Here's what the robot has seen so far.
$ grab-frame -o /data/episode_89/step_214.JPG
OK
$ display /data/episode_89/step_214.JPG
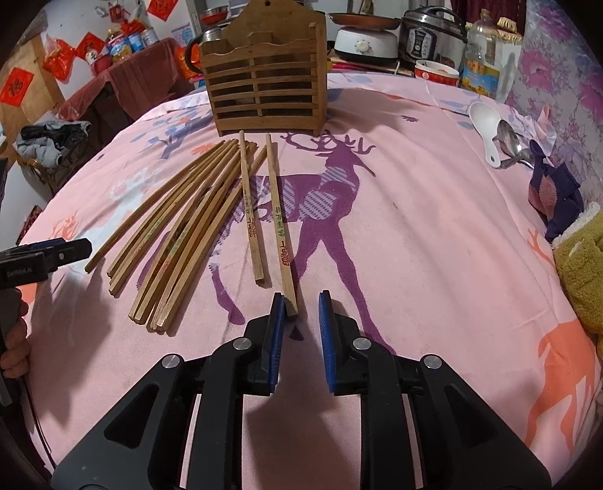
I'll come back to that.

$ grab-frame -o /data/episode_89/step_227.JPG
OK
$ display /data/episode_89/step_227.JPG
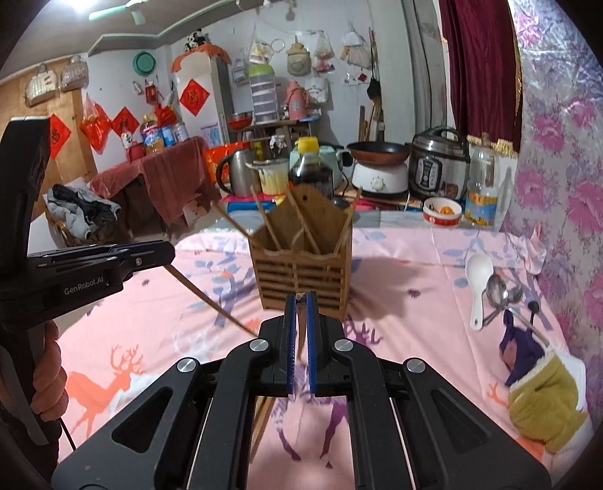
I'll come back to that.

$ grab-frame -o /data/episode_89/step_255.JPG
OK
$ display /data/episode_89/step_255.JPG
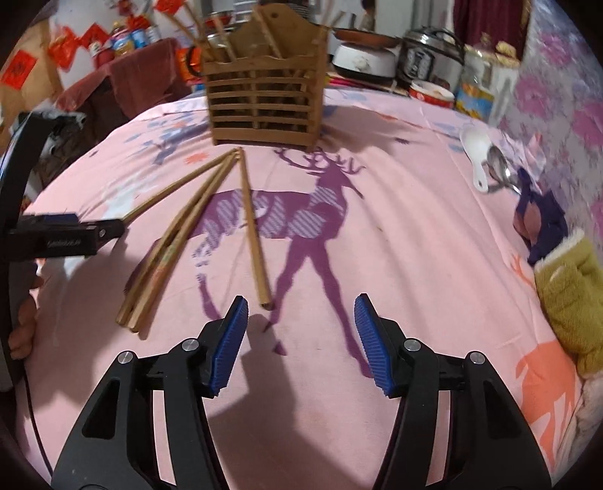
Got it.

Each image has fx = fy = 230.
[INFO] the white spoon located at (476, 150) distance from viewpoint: 29 centimeters
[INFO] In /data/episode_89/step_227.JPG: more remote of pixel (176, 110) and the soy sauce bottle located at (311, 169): pixel (176, 110)
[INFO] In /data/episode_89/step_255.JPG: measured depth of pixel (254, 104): 24 centimeters
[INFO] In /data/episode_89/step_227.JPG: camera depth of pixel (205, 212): 213 centimeters
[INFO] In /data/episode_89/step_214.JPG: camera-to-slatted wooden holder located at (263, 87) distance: 22 centimeters
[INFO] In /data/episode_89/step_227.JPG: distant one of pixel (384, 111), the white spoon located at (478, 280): pixel (384, 111)
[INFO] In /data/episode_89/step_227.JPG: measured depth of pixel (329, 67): 180 centimeters
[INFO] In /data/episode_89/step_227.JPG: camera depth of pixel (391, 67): 153 centimeters
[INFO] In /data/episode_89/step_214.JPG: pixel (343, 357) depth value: 7 centimeters
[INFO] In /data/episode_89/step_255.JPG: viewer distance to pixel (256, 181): 22 centimeters
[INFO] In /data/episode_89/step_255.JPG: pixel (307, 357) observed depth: 11 centimeters
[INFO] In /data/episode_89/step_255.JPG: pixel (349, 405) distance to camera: 9 centimeters
